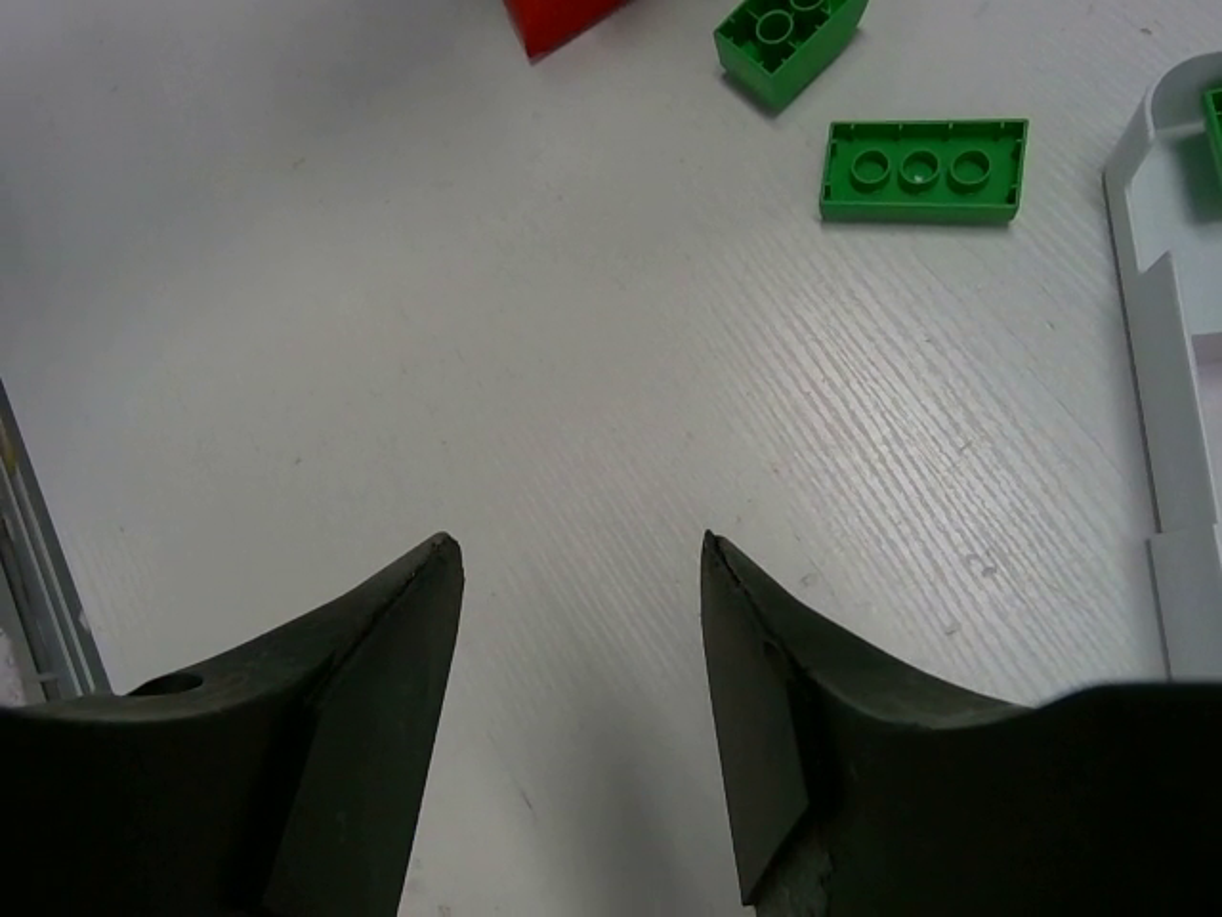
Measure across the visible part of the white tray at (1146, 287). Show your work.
Physical size ≈ 16.8 cm
Edge pixels: (1162, 79), (1162, 652)
Size in pixels = 652 − 79 = 573 px
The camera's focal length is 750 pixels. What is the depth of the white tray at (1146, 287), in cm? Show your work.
Distance from the camera = focal length × physical size / size in pixels = 750 × 16.8 / 573 = 22.0 cm
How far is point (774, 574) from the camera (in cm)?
25.8
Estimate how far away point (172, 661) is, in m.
0.330
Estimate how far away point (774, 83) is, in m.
0.266
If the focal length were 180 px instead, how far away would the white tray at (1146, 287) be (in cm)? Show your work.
Distance from the camera = focal length × physical size / size in pixels = 180 × 16.8 / 573 = 5.3 cm
